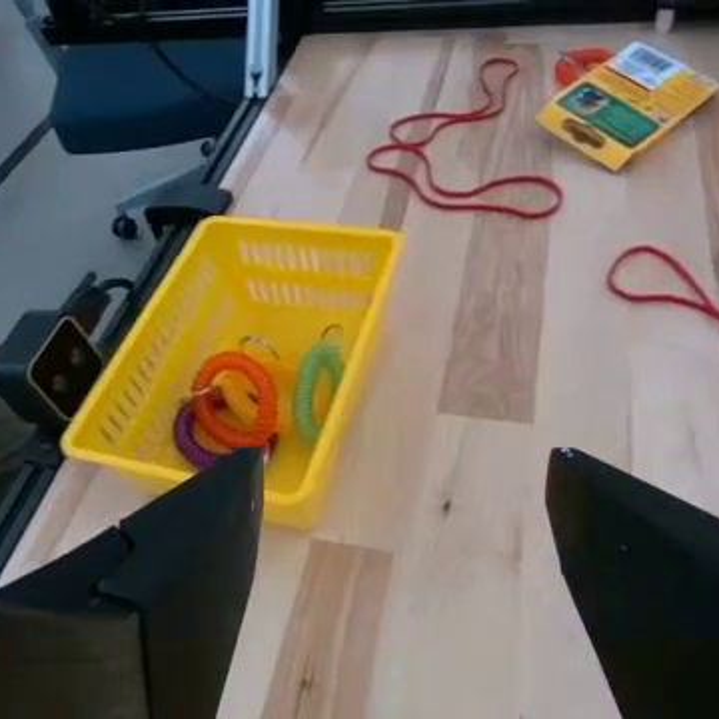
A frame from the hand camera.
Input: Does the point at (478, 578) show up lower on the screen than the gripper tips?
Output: yes
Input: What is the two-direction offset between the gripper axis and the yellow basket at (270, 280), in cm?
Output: left: 5 / down: 3
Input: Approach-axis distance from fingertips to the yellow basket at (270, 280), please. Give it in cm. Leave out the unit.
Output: 26
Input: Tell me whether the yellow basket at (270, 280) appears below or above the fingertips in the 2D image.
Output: above
